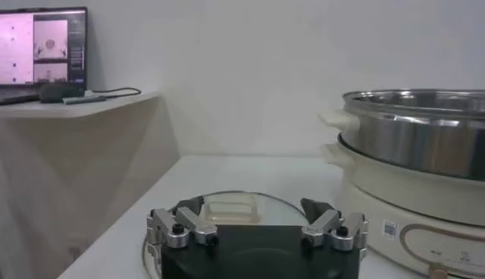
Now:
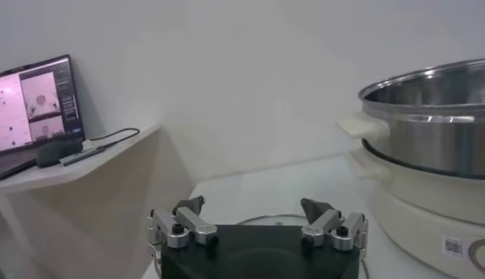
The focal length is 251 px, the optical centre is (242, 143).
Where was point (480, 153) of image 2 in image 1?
[425, 151]
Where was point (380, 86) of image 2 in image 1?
[363, 94]
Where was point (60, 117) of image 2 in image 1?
[65, 64]
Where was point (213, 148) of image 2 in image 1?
[205, 126]
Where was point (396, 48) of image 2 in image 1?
[390, 69]
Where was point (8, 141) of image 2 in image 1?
[9, 76]
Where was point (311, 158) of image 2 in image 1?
[293, 153]
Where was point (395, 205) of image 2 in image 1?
[354, 193]
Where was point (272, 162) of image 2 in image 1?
[257, 150]
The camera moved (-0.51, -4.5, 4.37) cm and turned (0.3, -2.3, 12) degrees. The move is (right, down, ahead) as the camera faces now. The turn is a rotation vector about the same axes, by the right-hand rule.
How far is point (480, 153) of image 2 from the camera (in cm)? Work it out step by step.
In image 1: (425, 151)
Lens distortion: small
Corrected for the turn = (425, 151) rotated by (-0.3, 2.3, -12) degrees = (439, 112)
Disparity in x = 439 - 480 = -41 px
Pixels from centre = 439 - 242 = 197 px
Depth = (focal length * move right - pixels from centre * move ahead) / disparity = (251 * (-0.51) - 197 * 4.37) / (-41) = (-128.01 - 860.89) / (-41) = -988.9 / (-41) = 24.1 cm
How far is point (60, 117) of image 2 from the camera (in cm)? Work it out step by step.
In image 1: (65, 64)
Lens distortion: small
Corrected for the turn = (65, 64) rotated by (-0.3, 2.3, -12) degrees = (68, 104)
Disparity in y = 104 - 117 = -13 px
Pixels from centre = 104 - 143 = -39 px
Depth = (focal length * move down - pixels from centre * move ahead) / disparity = (251 * (-4.5) - (-39) * 4.37) / (-13) = (-1129.5 - (-170.43)) / (-13) = -959.07 / (-13) = 73.8 cm
